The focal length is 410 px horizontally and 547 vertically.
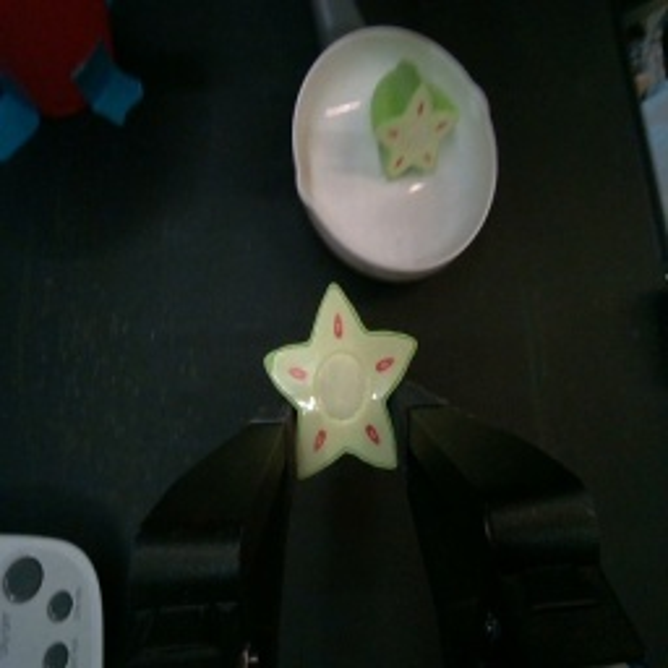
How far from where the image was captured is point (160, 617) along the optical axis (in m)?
0.069

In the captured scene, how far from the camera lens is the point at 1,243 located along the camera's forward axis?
216 mm

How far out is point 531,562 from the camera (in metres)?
0.071
